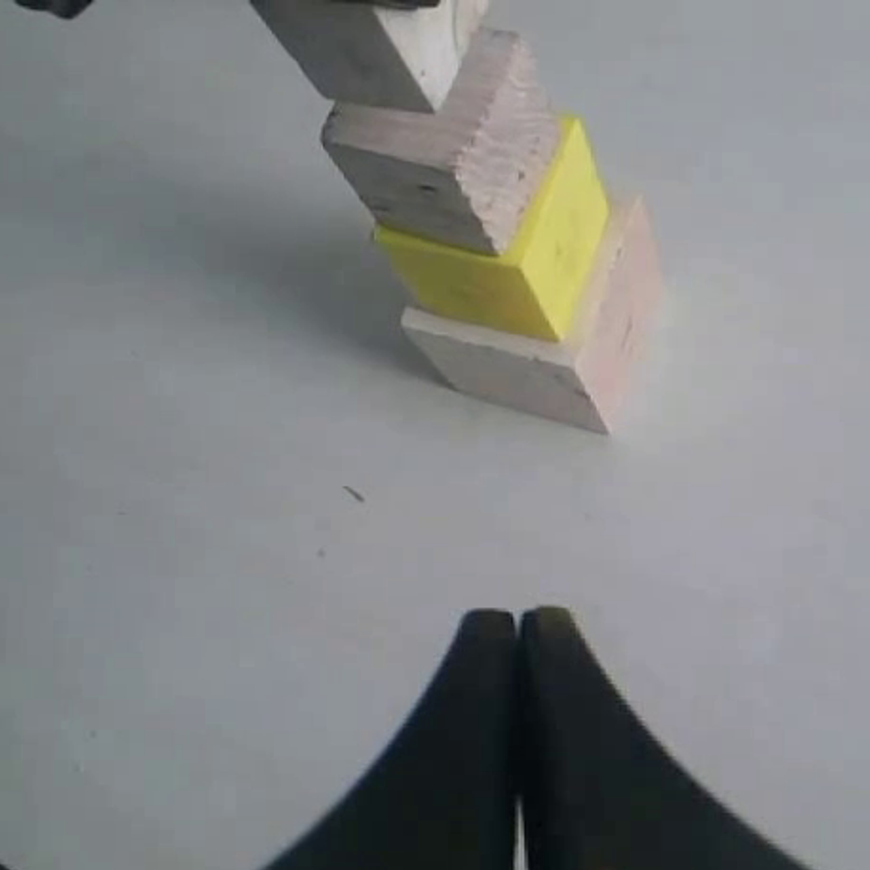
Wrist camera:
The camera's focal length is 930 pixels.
claw alignment to the grainy wood cube at (x=453, y=175): left by 15 millimetres / up by 45 millimetres
gripper move toward the yellow cube at (x=523, y=293): right by 7 millimetres / up by 1 millimetre / forward by 219 millimetres
fingertip plane to the grainy wood cube at (x=453, y=175): 174 millimetres
